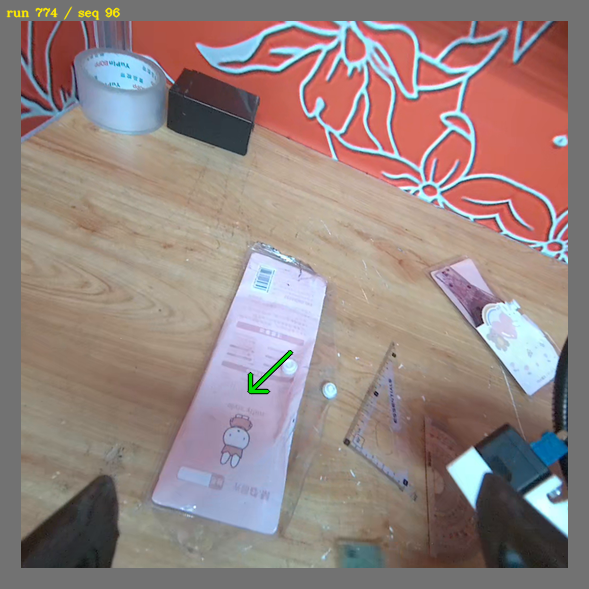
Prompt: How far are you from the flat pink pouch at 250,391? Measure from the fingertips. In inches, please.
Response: 7.3

